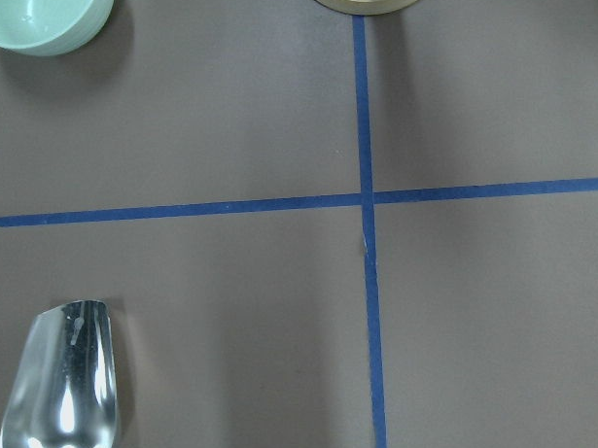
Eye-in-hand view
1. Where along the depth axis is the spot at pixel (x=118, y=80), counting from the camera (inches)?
16.1 in
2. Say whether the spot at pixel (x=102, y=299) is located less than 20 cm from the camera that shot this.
No
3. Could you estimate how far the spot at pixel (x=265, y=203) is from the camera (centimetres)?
38.2 cm
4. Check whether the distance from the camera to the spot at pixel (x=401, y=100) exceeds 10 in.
Yes
